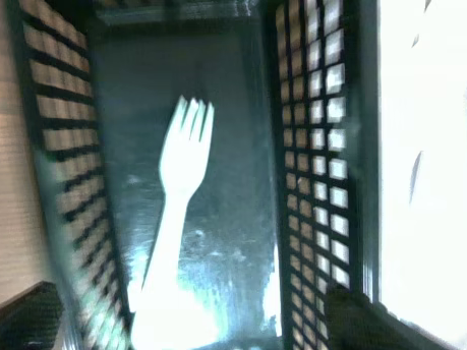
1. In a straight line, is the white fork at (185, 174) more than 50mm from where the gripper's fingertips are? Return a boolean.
True
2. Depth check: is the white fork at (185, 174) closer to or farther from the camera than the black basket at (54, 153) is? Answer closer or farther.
farther
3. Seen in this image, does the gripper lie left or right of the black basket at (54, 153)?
right
